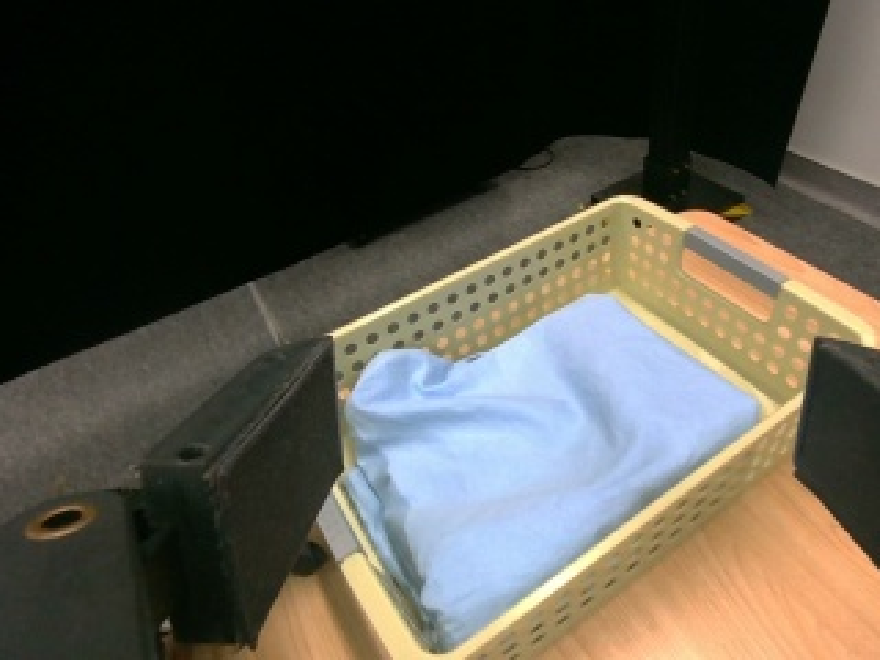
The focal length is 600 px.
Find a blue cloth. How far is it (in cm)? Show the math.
Location: (523, 441)
Endpoints: (373, 534), (648, 328)
Size in the image = sqrt((648 - 373)**2 + (534 - 328)**2) = 344 px
True size ~ 20.3 cm
Distance = focal length * true size / size in the image = 600 * 20.3 / 344 = 35.4 cm
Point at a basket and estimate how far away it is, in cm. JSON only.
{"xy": [738, 314], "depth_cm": 39.9}
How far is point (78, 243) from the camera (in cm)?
113.2
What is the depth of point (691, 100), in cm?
141.0
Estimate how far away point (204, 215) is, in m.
1.24
